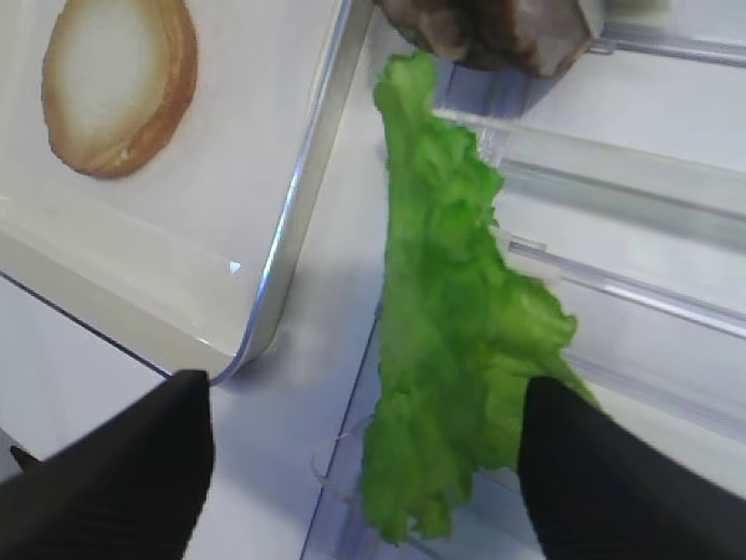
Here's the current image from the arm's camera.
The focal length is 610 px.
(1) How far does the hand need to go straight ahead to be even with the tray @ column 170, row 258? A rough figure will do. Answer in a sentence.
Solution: In the gripper's forward direction, the gap from the tips to the tray @ column 170, row 258 measures 16 centimetres.
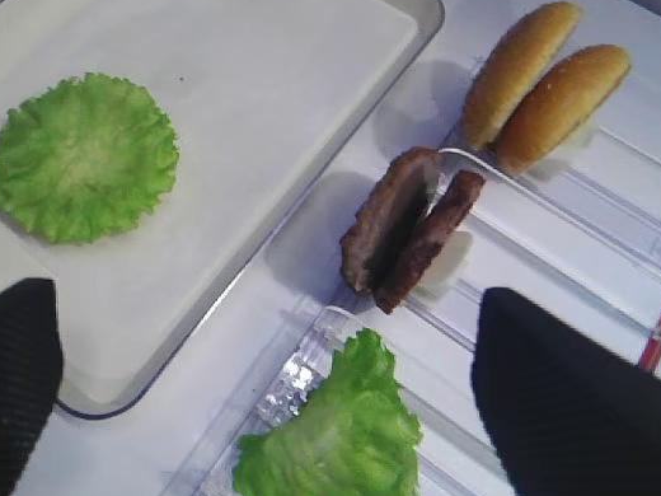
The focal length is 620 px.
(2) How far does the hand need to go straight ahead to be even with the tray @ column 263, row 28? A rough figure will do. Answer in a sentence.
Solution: In the gripper's forward direction, the gap from the tips to the tray @ column 263, row 28 measures 36 centimetres.
